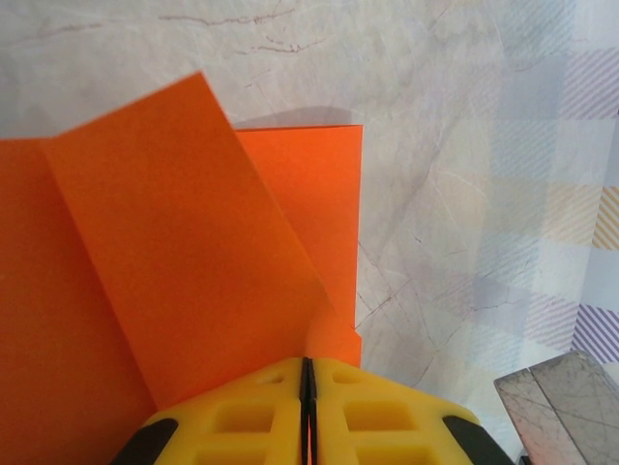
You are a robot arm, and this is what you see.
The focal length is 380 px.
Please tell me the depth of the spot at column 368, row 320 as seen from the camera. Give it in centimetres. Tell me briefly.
About 11.7 centimetres.
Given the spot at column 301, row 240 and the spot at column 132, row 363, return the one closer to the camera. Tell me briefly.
Looks like the spot at column 132, row 363.
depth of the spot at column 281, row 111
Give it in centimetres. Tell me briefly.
Close to 7.7 centimetres.
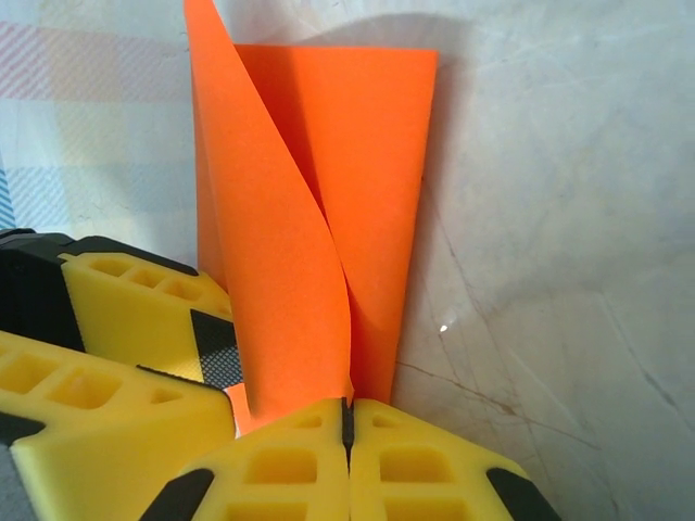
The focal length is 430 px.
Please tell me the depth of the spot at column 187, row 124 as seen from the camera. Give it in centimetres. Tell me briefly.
About 13.7 centimetres.
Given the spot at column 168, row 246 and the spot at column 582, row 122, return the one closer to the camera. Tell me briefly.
Looks like the spot at column 582, row 122.
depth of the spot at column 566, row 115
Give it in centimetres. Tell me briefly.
Close to 5.7 centimetres.
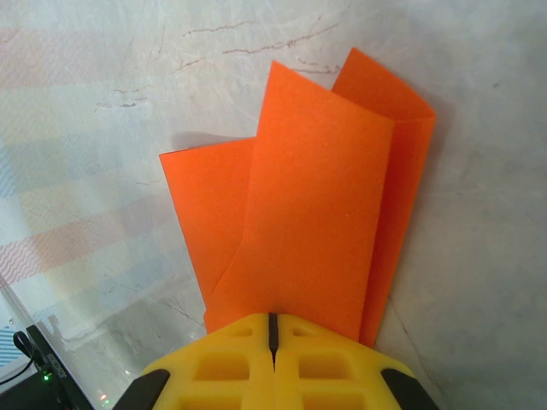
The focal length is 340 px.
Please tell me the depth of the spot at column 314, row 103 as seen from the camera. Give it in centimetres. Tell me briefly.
About 6.1 centimetres.
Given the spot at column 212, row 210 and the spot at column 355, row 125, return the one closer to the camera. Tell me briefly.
Looks like the spot at column 355, row 125.
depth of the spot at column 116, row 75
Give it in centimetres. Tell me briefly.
Close to 10.8 centimetres.
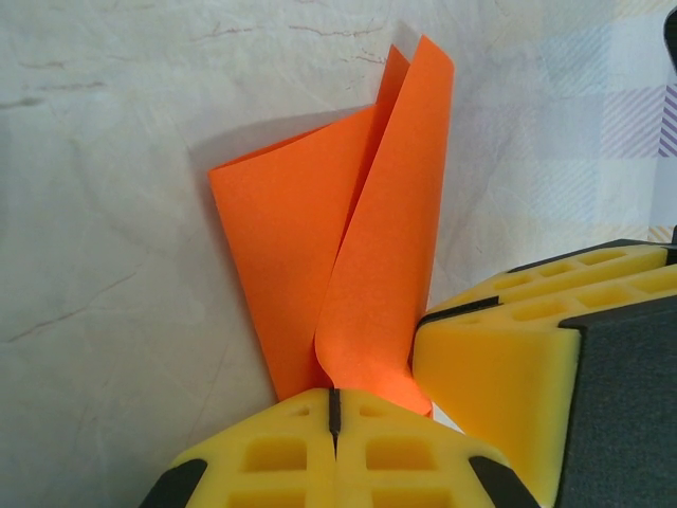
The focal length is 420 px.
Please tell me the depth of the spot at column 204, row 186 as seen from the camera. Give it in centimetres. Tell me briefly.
About 6.8 centimetres.
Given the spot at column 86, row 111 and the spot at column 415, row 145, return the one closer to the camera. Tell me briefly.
Looks like the spot at column 86, row 111.
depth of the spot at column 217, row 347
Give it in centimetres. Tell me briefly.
Close to 7.4 centimetres.
